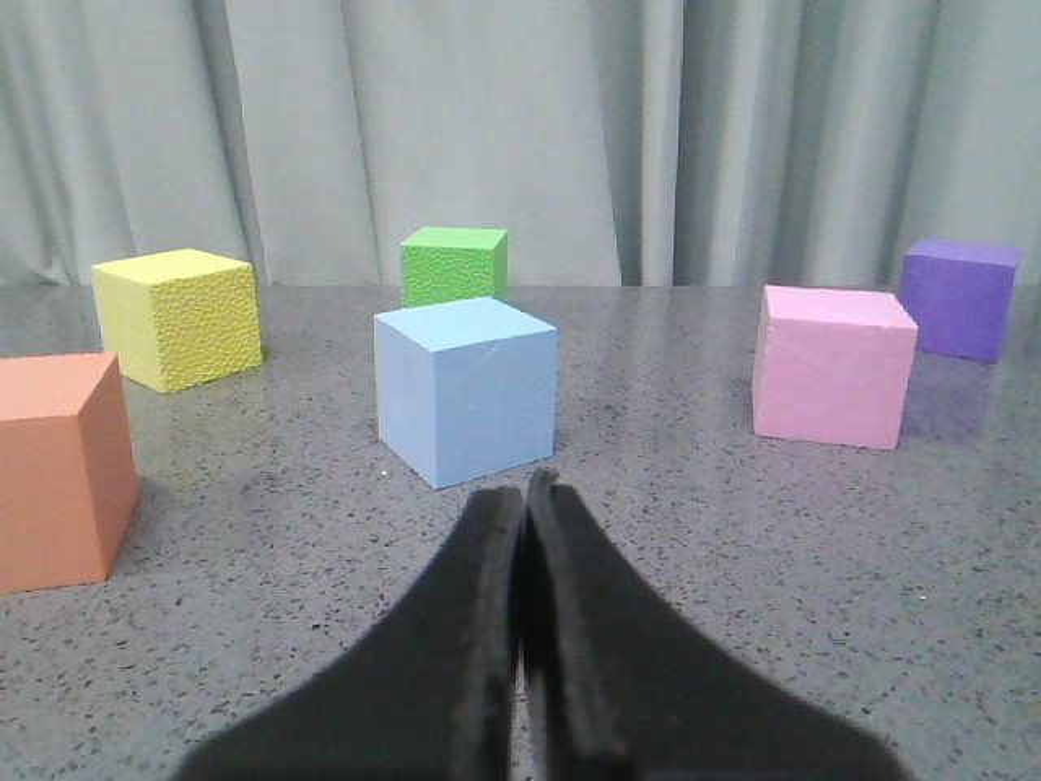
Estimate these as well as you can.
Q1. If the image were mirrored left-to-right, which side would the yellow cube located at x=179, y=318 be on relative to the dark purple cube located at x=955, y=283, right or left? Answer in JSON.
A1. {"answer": "right"}

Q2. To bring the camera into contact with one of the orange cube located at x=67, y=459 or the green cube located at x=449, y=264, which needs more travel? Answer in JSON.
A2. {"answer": "the green cube"}

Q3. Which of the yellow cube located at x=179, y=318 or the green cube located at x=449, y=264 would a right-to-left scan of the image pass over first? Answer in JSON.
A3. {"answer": "the green cube"}

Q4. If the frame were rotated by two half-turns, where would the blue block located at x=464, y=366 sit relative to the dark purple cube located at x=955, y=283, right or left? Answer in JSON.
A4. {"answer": "left"}

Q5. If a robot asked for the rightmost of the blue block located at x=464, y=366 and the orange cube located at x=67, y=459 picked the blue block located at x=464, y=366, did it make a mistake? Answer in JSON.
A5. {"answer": "no"}

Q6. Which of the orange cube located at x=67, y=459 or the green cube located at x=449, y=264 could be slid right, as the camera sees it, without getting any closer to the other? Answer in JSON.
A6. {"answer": "the green cube"}

